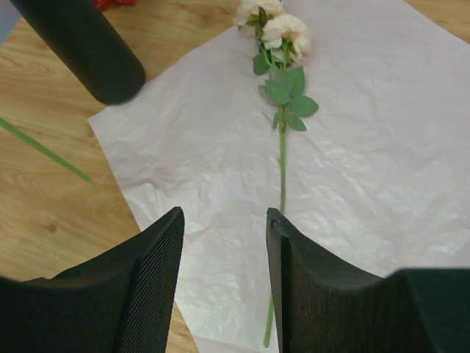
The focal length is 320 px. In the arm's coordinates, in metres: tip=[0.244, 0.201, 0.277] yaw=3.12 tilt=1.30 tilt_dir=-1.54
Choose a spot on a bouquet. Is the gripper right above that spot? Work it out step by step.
Bouquet: pixel (278, 31)
Going straight down, the gripper lands at: (272, 279)
Error right in the image ≈ 0.028 m
Error up in the image ≈ 0.332 m
Image right, in the arm's axes = (cos(yaw), sin(yaw)) = (cos(3.12), sin(3.12)) = (-1.000, 0.022)
Image up, in the arm's axes = (-sin(yaw), cos(yaw)) = (-0.022, -1.000)
Move = error right · image right + error up · image up = 0.028 · (-1.000, 0.022) + 0.332 · (-0.022, -1.000) = (-0.035, -0.331) m
Target = tip + move = (0.244, 0.201) + (-0.035, -0.331) = (0.209, -0.130) m
Length of the move = √((-0.035)² + (-0.331)²) = 0.333 m
Lined up (within 0.02 m)? 0.333 ≥ 0.02, so no
